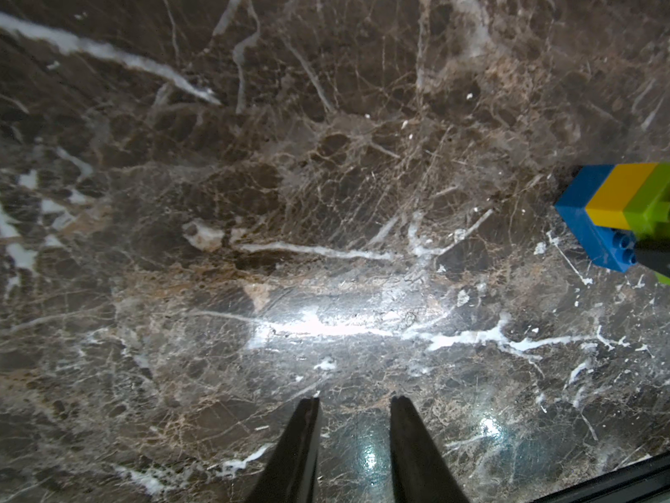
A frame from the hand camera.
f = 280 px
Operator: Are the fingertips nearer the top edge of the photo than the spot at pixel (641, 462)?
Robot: yes
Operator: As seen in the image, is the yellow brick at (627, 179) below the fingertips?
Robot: no
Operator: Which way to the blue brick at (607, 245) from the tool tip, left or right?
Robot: right
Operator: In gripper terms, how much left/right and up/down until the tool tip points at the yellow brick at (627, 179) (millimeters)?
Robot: 152 mm right, 51 mm up
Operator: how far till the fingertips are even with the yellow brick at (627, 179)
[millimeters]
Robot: 94 mm
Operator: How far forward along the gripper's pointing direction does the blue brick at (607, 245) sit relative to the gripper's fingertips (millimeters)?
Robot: 95 mm
